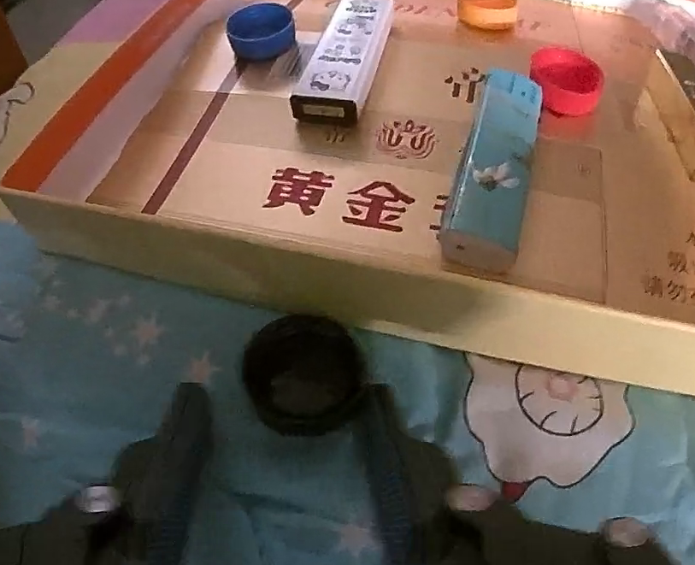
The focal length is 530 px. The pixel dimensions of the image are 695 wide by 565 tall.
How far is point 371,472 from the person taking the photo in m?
0.10

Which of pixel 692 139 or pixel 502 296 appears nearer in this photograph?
pixel 502 296

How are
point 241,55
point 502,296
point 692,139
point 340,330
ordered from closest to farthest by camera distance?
point 502,296
point 340,330
point 692,139
point 241,55

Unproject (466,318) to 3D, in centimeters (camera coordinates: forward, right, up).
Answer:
(12.0, 2.8, -0.8)

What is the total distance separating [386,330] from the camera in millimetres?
136

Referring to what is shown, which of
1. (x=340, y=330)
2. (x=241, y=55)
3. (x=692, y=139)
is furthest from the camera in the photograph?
(x=241, y=55)

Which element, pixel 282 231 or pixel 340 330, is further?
pixel 282 231

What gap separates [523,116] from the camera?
0.17 metres

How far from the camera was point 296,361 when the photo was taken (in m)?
0.14

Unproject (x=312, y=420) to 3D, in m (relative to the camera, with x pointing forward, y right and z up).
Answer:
(0.122, -0.008, -0.033)

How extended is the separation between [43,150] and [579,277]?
0.18 metres

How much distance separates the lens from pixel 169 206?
0.561ft

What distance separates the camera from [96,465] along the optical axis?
0.12 meters

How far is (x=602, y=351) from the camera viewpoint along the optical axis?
0.12 meters

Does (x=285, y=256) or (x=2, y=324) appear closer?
(x=285, y=256)

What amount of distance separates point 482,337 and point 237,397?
6.3 centimetres

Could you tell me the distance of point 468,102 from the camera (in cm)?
18.7

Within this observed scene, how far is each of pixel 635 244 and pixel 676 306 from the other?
25 mm

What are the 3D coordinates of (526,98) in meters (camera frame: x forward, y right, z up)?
(0.171, 0.064, 0.064)

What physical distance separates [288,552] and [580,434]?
7.5cm

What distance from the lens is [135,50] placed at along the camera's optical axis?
0.19 metres

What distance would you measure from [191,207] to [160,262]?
0.113 ft

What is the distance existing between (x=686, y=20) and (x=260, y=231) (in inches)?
9.77
